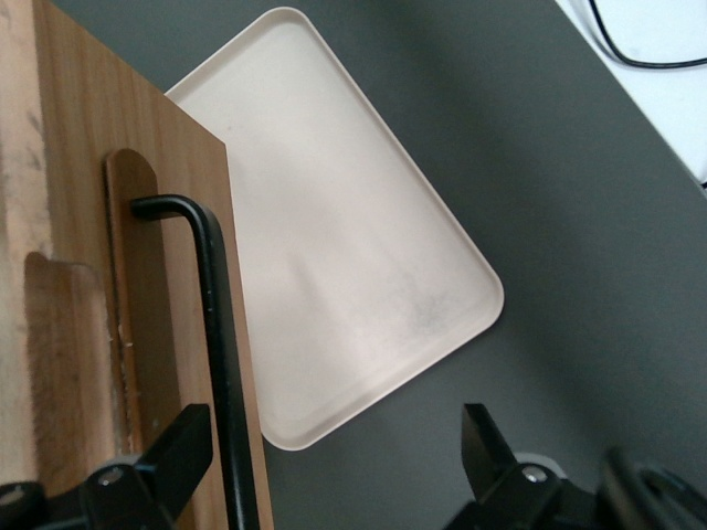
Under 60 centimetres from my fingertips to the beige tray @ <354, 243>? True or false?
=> true
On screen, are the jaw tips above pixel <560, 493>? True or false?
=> true
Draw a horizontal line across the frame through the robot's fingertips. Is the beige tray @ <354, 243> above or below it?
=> above
